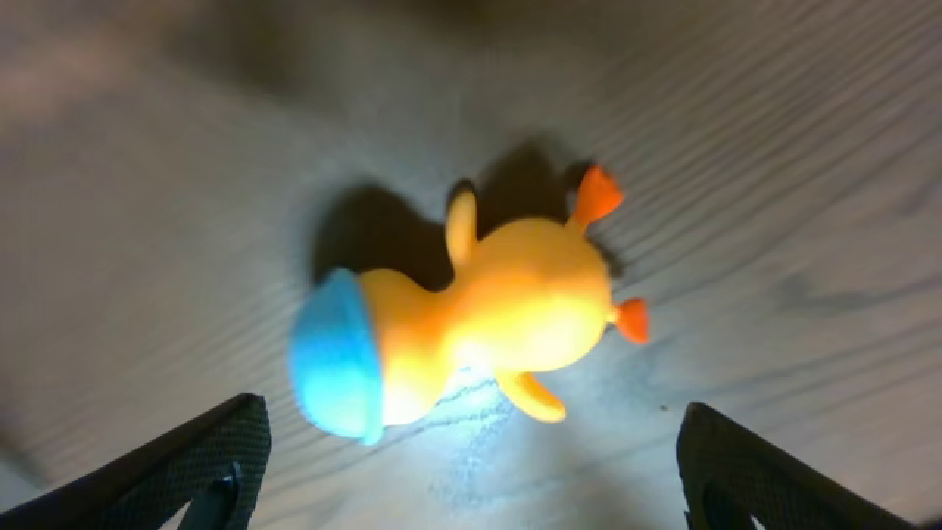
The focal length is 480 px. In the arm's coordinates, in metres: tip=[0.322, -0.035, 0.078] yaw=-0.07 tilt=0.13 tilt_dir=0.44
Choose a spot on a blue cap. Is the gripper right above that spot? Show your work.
Blue cap: pixel (331, 348)
Going straight down, the gripper lands at: (446, 306)
Gap right in the picture ≈ -0.033 m
Gap up in the picture ≈ -0.004 m
Picture right, in the arm's axes = (cos(yaw), sin(yaw)) = (cos(-0.07), sin(-0.07)) = (0.998, -0.070)
Picture up, in the arm's axes = (-sin(yaw), cos(yaw)) = (0.070, 0.998)
Move = gap right × picture right + gap up × picture up = -0.033 × (0.998, -0.070) + (-0.004) × (0.070, 0.998) = (-0.033, -0.002) m
Goal = tip + move = (0.322, -0.035) + (-0.033, -0.002) = (0.289, -0.037) m
Length of the move = √((-0.033)² + (-0.002)²) = 0.033 m
Lined up (within 0.02 m)? 0.033 ≥ 0.02, so no
